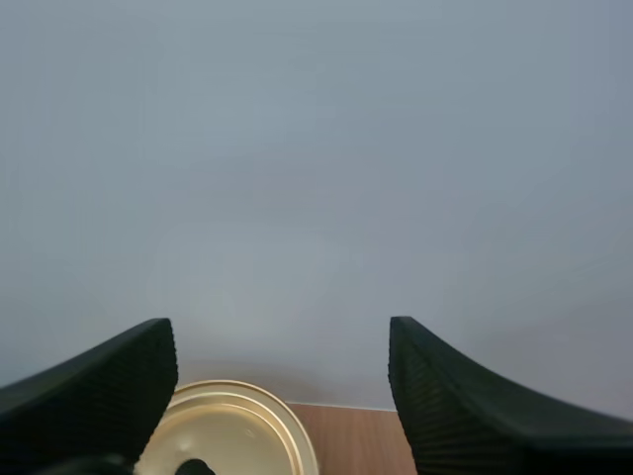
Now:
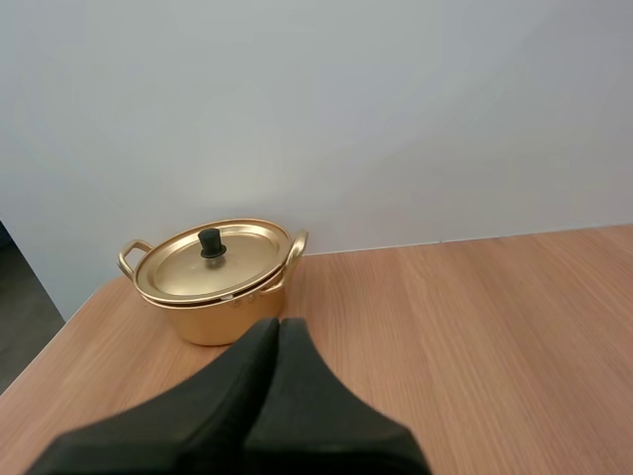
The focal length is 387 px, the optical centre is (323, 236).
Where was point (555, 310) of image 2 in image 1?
out of view
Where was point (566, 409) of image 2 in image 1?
out of view
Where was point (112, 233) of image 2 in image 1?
[54, 352]
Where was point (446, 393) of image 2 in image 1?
out of view
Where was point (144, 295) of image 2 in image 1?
out of view
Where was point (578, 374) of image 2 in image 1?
out of view
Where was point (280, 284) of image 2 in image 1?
out of view
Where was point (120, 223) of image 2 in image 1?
[65, 345]
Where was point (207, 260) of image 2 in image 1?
out of view
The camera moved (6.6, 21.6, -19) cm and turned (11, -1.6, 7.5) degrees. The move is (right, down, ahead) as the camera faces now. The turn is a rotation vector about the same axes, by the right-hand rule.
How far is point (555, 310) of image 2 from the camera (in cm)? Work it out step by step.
Same point in image 1: out of view, so can't triangulate
Estimated depth: about 38.2 cm
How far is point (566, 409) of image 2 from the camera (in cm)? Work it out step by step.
Same point in image 1: out of view, so can't triangulate
Estimated depth: about 28.9 cm
